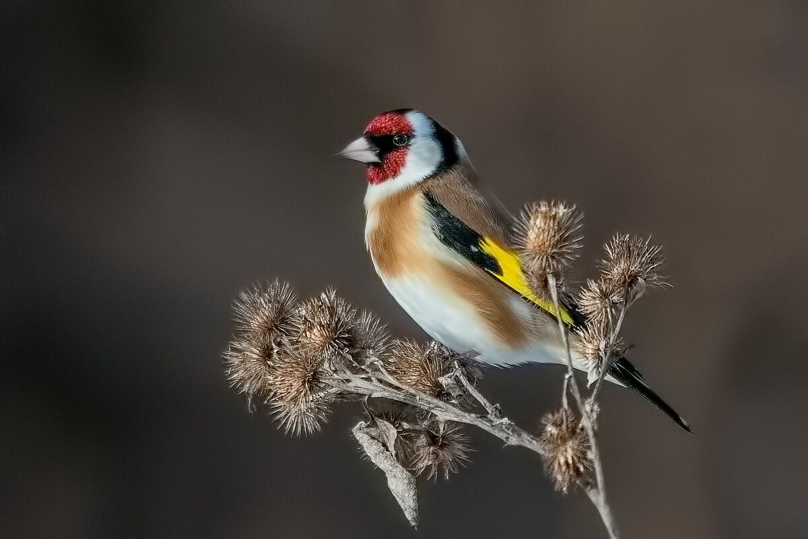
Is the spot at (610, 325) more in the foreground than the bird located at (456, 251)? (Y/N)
Y

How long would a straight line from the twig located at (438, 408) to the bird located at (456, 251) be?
58 mm

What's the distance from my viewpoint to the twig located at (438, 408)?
306 mm

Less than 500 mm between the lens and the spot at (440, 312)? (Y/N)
Y

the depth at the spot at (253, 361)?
325 mm

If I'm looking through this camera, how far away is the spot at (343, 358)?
317 mm

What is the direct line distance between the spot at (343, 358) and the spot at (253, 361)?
26 mm

